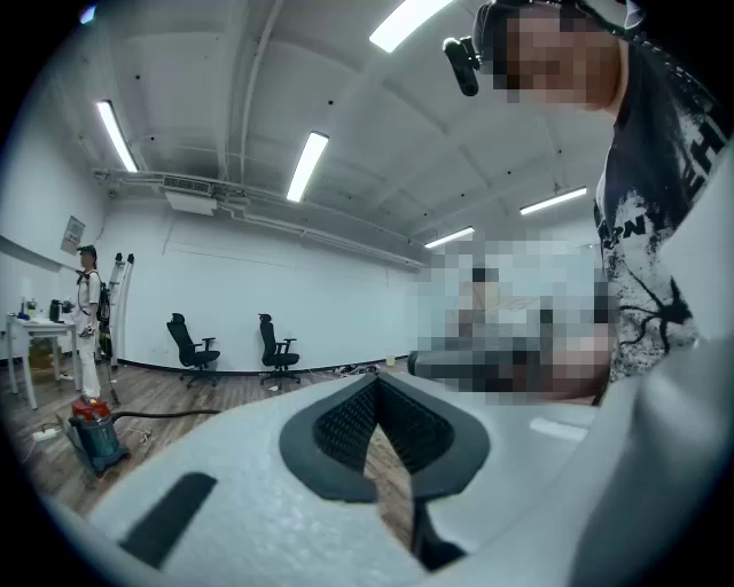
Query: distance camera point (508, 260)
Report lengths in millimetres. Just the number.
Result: 3434
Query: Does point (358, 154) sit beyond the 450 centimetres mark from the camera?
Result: no
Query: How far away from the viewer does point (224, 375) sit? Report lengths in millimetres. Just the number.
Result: 2305
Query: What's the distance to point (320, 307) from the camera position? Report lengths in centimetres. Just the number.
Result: 355.1
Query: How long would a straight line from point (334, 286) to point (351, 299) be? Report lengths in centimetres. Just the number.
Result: 52.1
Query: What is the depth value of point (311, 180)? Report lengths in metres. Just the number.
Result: 2.924
